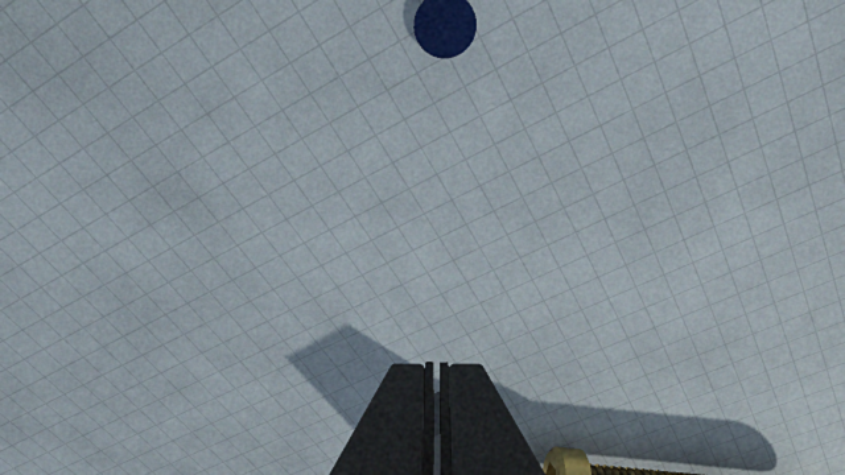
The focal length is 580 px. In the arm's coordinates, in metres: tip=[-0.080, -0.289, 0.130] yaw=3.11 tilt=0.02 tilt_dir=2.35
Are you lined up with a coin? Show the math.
Coin: at (445, 27)
Going straight down, the gripper lands at: (431, 156)
Error right in the image ≈ 0.005 m
Error up in the image ≈ 0.042 m
Image right, in the arm's axes = (cos(yaw), sin(yaw)) = (cos(3.11), sin(3.11)) = (-1.000, 0.032)
Image up, in the arm's axes = (-sin(yaw), cos(yaw)) = (-0.032, -1.000)
Move = error right × image right + error up × image up = 0.005 × (-1.000, 0.032) + 0.042 × (-0.032, -1.000) = (-0.006, -0.042) m
Target = tip + move = (-0.080, -0.289) + (-0.006, -0.042) = (-0.086, -0.331) m
Length of the move = √((-0.006)² + (-0.042)²) = 0.042 m
Lined up (within 0.02 m)? 0.042 ≥ 0.02, so no
